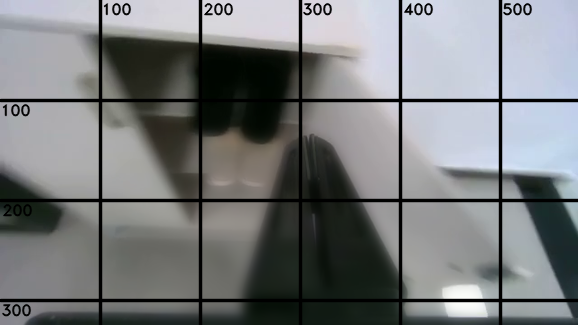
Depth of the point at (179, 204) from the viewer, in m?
About 0.724 m

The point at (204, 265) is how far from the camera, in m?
About 0.925 m

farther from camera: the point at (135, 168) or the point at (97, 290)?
The point at (97, 290)

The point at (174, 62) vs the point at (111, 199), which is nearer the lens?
The point at (174, 62)

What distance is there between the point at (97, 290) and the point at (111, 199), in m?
About 0.354 m

